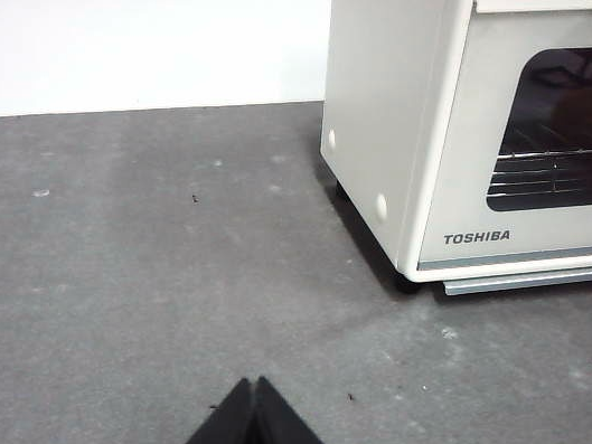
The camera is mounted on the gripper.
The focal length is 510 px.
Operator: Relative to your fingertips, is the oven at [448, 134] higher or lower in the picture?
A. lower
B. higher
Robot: B. higher
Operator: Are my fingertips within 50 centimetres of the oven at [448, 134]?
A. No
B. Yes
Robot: B. Yes
